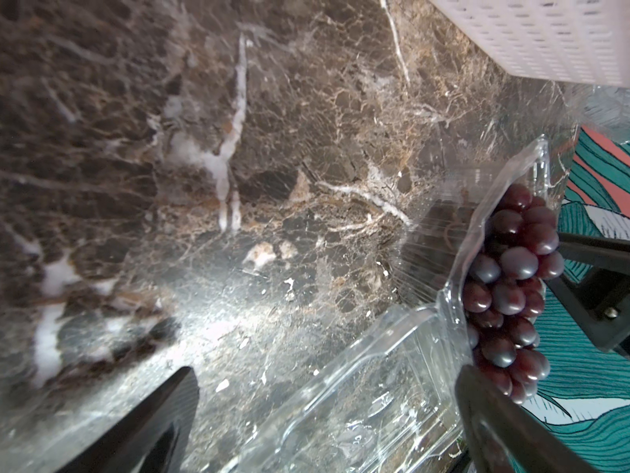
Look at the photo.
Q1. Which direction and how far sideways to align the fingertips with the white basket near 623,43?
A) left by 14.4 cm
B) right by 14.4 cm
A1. B

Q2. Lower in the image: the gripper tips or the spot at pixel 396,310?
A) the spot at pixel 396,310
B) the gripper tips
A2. B

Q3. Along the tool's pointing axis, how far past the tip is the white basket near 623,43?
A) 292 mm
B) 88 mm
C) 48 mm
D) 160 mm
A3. B

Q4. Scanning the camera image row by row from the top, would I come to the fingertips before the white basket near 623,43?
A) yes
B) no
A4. B

